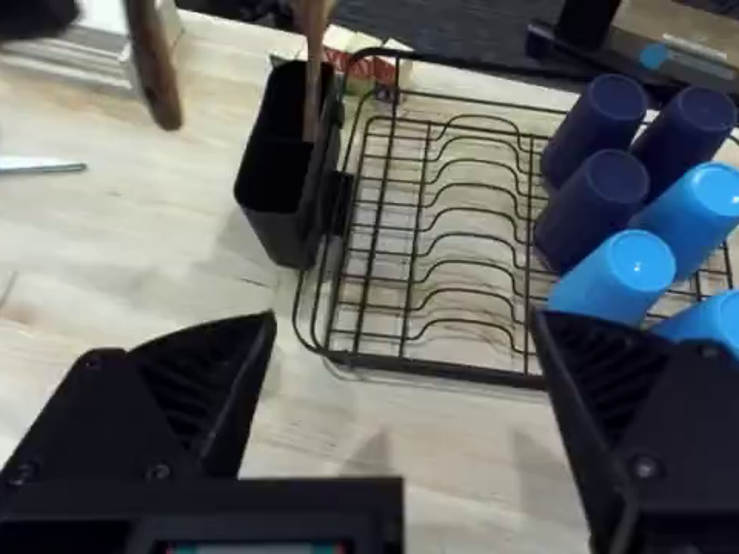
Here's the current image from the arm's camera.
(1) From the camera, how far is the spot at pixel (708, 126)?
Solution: 455 mm
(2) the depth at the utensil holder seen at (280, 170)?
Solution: 485 mm
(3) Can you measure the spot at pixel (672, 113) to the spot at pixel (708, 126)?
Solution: 32 mm
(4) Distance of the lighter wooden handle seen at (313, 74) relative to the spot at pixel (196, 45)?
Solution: 260 mm
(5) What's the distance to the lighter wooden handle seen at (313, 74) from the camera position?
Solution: 473 mm
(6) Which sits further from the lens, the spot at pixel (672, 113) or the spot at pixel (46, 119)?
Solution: the spot at pixel (46, 119)
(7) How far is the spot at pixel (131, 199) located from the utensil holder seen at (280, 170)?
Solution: 183 mm
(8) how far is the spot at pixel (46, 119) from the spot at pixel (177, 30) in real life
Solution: 175 mm
